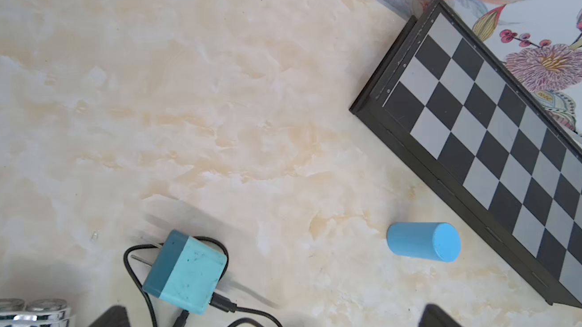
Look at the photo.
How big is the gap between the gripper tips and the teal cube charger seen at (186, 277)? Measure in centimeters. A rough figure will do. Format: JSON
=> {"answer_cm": 13}
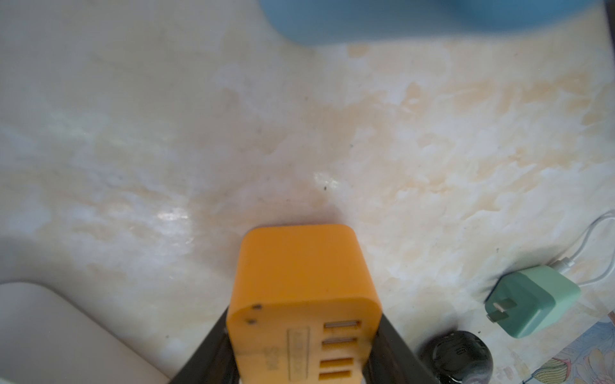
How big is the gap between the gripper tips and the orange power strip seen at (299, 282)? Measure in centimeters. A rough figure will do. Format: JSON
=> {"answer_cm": 4}
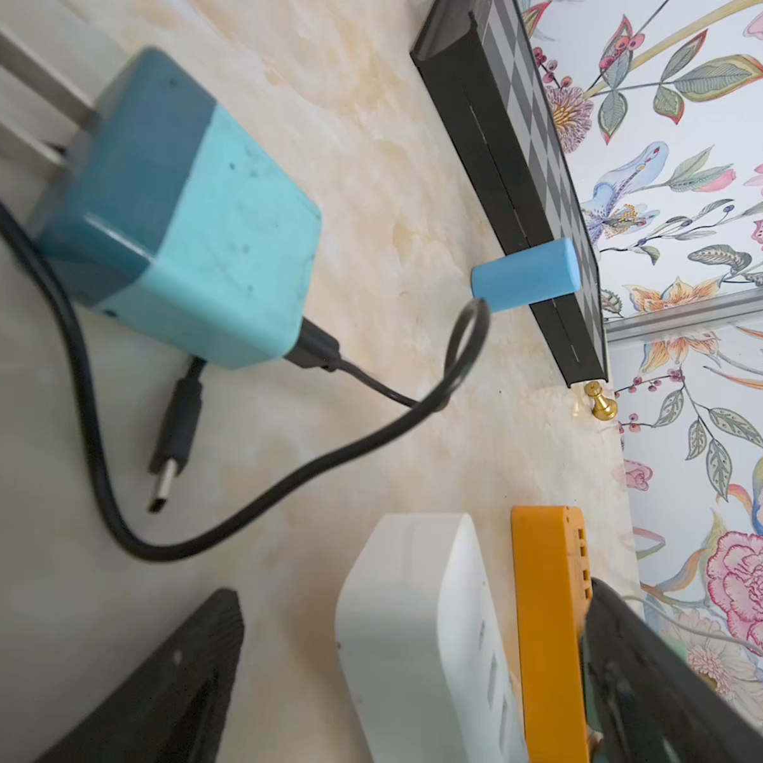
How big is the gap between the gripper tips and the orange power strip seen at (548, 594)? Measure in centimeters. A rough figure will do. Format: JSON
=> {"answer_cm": 17}
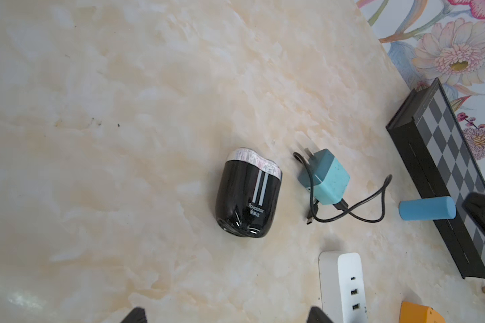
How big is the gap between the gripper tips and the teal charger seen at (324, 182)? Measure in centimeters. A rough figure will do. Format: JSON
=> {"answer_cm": 19}
